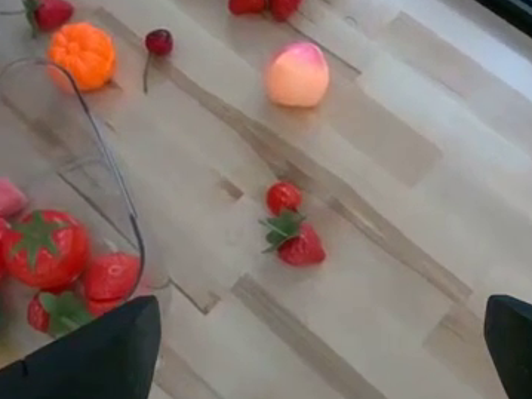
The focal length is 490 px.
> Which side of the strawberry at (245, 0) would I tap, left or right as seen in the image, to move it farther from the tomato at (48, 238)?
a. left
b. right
a.
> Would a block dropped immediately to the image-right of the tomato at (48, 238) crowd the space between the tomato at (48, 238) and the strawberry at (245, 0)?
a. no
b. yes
b.
